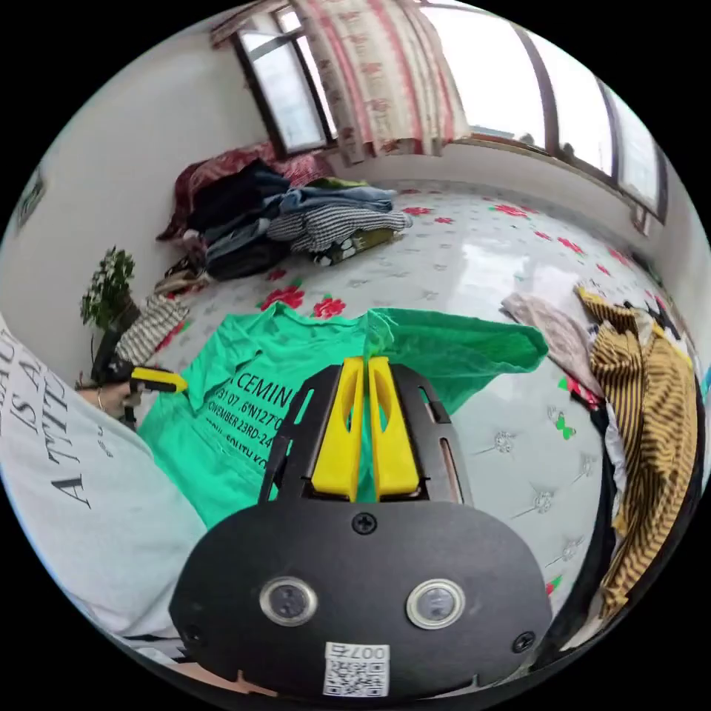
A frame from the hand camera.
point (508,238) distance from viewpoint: 568 mm
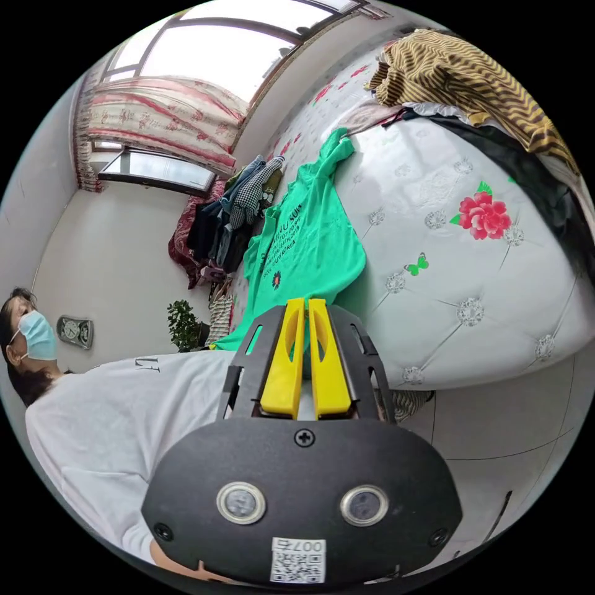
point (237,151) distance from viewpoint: 1330 mm
